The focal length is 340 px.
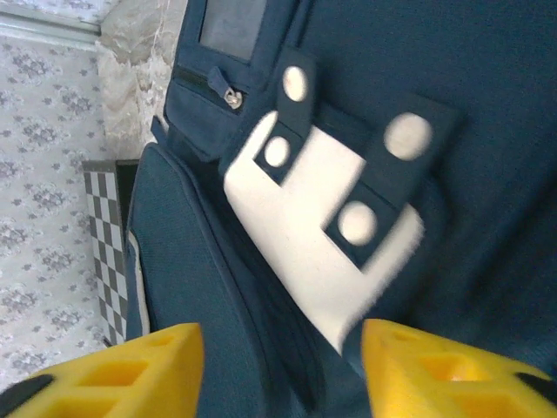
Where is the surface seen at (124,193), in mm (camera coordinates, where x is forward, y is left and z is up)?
(500, 229, 22)

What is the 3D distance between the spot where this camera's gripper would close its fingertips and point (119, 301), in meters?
0.550

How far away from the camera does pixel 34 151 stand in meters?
0.595

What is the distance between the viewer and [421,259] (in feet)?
0.330

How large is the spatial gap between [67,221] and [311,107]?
2.150ft

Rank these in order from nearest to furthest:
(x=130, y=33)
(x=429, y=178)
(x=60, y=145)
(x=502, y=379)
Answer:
(x=502, y=379) < (x=429, y=178) < (x=130, y=33) < (x=60, y=145)

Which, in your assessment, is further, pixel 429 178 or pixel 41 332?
pixel 41 332

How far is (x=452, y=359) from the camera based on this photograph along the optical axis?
71 millimetres

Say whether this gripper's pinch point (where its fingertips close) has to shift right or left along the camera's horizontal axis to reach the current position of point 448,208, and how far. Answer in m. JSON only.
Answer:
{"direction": "right", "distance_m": 0.048}

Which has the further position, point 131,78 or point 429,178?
point 131,78

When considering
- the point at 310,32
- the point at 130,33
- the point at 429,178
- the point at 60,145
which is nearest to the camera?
the point at 429,178

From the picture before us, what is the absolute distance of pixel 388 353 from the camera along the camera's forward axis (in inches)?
2.90

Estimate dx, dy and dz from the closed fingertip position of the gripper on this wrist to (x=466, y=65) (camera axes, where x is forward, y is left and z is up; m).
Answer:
(0.006, -0.054, 0.078)

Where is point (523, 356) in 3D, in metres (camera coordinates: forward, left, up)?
(0.087, -0.063, -0.038)

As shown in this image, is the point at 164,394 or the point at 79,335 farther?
the point at 79,335

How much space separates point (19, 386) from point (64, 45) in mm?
730

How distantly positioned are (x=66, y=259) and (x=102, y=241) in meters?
0.118

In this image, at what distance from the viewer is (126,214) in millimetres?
503

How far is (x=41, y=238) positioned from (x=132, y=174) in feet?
0.856

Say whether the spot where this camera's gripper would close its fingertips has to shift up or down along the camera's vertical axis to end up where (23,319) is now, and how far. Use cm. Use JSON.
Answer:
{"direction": "down", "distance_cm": 16.0}

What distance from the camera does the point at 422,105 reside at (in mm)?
103

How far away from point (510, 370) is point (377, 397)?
32 mm

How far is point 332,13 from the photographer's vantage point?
0.137 m

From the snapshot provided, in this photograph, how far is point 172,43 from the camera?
16.02 inches

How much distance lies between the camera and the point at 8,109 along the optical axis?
567 millimetres

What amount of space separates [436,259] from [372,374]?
38 mm

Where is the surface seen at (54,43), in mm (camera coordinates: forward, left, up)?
(605, 406, 296)
